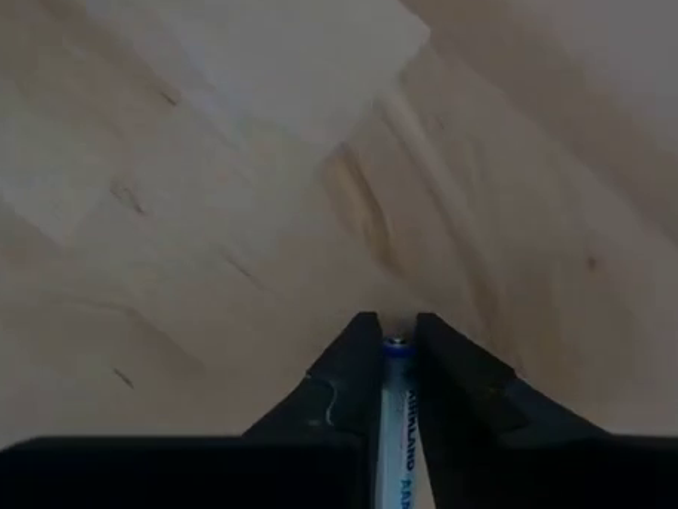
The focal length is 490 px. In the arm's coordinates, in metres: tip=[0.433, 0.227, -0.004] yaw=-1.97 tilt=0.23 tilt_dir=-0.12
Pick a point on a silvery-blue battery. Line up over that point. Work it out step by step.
Silvery-blue battery: pixel (398, 451)
Spot straight below the gripper: (397, 327)
Gap right in the picture ~ 0.001 m
Gap up in the picture ~ -0.026 m
Picture right, in the arm's axes = (cos(yaw), sin(yaw)) = (cos(-1.97), sin(-1.97)) = (-0.389, -0.921)
Picture up, in the arm's axes = (-sin(yaw), cos(yaw)) = (0.921, -0.389)
Move = gap right * picture right + gap up * picture up = 0.001 * (-0.389, -0.921) + (-0.026) * (0.921, -0.389) = (-0.024, 0.009) m
Goal = tip + move = (0.433, 0.227) + (-0.024, 0.009) = (0.409, 0.236) m
Distance to move = sqrt((-0.024)**2 + 0.009**2) = 0.026 m
Lined up already (within 0.02 m)? 0.026 >= 0.02, so no
